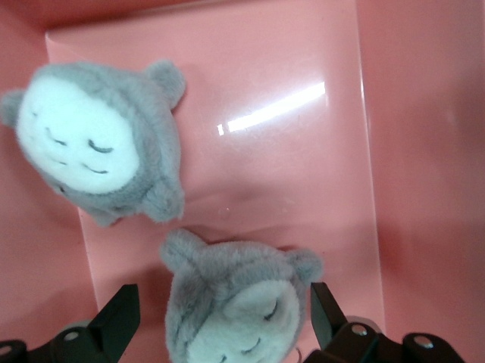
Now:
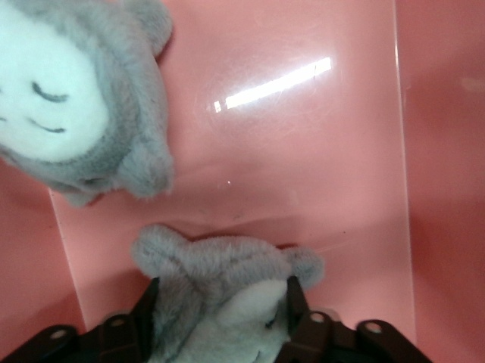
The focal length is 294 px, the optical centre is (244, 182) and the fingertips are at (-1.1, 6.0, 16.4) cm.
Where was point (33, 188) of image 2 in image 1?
[67, 210]
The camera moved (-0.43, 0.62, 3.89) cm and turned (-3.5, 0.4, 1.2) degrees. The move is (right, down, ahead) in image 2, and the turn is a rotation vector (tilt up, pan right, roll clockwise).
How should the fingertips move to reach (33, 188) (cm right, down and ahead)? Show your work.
Same point in image 1: (67, 210)
Lens distortion: small
Without the rotation = (67, 210) rotated by (3.5, -0.4, -1.2) degrees = (65, 196)
Disparity in x = 65 - 33 = 32 px
Pixels from centre = 65 - 244 = -179 px
Depth = (focal length · move right - pixels from centre · move ahead) / disparity = (294 · (-0.43) - (-179) · 3.89) / 32 = (-126.42 - (-696.31)) / 32 = 569.89 / 32 = 17.8 cm
Right of the camera = (x - centre x) · depth / focal length = (33 - 244) · 17.8 / 294 = -12.8 cm
Down from the camera = (y - centre y) · depth / focal length = (188 - 182) · 17.8 / 294 = 0.4 cm
Offset = (right, down, depth) - fingertips = (-12.8, 0.4, 17.8) - (-1.1, 6.0, 16.4) = (-11.7, -5.6, 1.4) cm
Is that point where the fingertips would close? no
